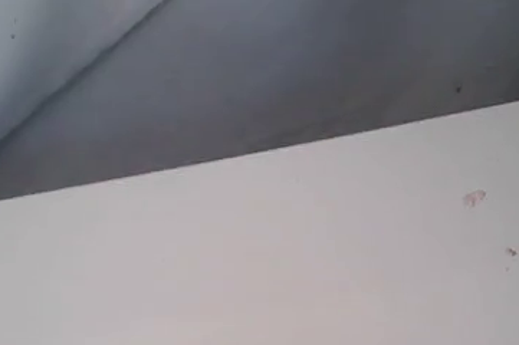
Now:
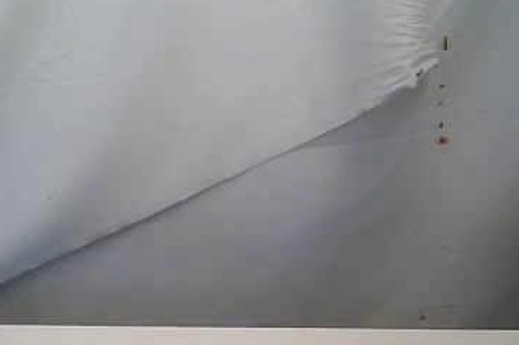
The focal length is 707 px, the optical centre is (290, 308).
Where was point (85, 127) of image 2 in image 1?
out of view
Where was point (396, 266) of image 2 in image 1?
[418, 35]
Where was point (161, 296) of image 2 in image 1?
[163, 126]
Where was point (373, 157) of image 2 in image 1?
out of view
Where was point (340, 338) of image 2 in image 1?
[366, 144]
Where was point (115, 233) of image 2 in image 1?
[94, 64]
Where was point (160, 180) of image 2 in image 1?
out of view
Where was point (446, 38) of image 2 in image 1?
out of view
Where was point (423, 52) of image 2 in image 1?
out of view
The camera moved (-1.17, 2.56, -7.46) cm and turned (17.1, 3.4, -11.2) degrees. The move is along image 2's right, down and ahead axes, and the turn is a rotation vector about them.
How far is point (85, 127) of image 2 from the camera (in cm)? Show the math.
Same point in image 1: out of view, so can't triangulate
Depth by eye ≈ 90.4 cm
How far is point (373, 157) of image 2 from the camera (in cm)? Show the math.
Same point in image 1: out of view, so can't triangulate
Depth by eye ≈ 89.4 cm
